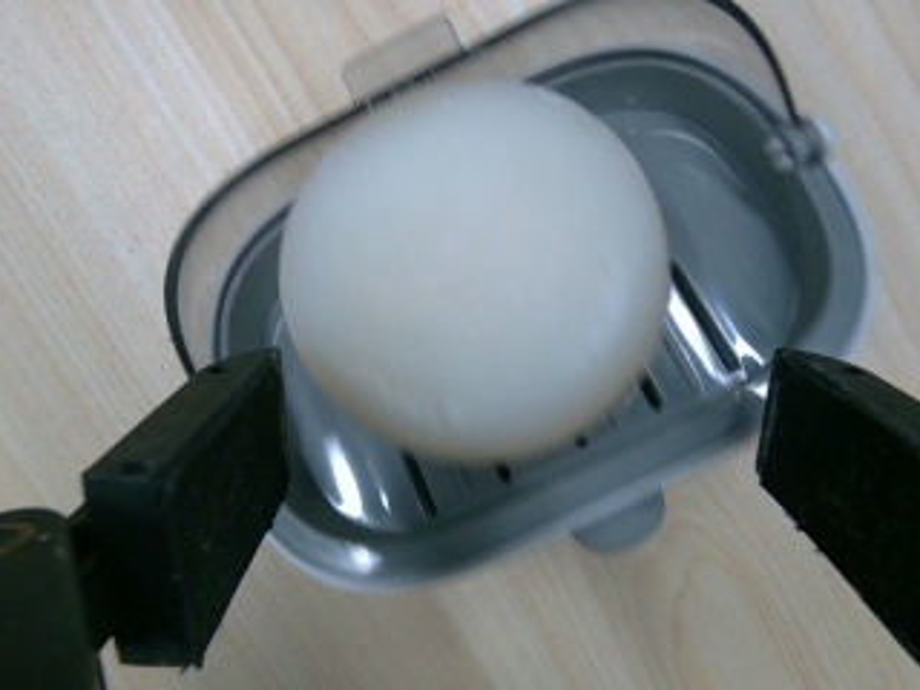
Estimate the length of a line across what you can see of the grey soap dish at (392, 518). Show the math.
Physical size ≈ 13.4 cm
Edge pixels: (397, 39), (648, 533)
Apparent size = √((648 - 397)² + (533 - 39)²) = 554 px
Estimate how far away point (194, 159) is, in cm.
16.3
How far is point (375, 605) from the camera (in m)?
0.179
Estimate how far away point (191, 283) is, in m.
0.167
